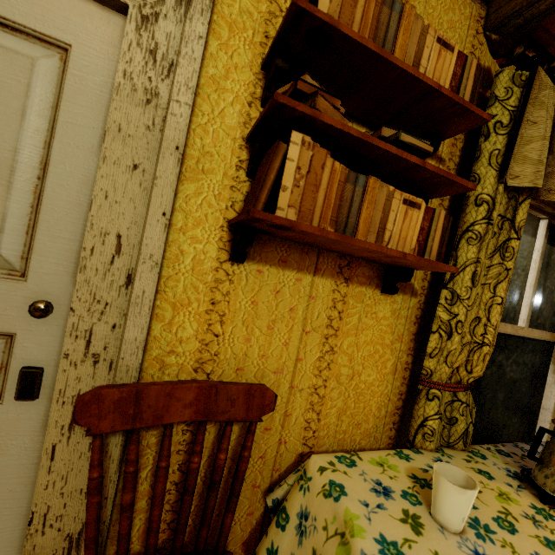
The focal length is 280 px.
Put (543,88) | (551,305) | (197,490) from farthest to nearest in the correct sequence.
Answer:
(551,305), (543,88), (197,490)

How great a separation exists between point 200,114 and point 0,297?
2.67ft

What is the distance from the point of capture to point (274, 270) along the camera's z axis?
104 cm

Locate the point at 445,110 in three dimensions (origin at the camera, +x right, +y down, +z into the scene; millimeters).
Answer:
(588, -585, 973)

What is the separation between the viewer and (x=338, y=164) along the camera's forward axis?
831 millimetres

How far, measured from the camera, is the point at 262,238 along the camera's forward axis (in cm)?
101

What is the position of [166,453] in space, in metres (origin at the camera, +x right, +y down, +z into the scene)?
(-0.32, 0.50, 0.79)

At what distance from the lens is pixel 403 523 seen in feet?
2.53

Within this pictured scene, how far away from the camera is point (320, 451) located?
1.18 meters

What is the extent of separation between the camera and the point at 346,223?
858mm

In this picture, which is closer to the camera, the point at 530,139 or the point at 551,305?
the point at 530,139

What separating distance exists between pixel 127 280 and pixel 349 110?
40.1 inches

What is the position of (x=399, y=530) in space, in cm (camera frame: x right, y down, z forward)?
(33, 68, 75)

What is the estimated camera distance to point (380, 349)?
4.11 feet

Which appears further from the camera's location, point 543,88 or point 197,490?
point 543,88

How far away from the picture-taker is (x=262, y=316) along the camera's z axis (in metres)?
1.04

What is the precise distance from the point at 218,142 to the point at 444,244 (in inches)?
34.5

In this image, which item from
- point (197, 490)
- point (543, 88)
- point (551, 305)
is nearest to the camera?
point (197, 490)

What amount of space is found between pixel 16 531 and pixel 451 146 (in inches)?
86.4

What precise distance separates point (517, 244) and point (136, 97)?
1603mm

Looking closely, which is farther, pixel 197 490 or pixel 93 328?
pixel 197 490

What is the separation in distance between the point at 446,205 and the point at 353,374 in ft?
2.97

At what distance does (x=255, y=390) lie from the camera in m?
0.91
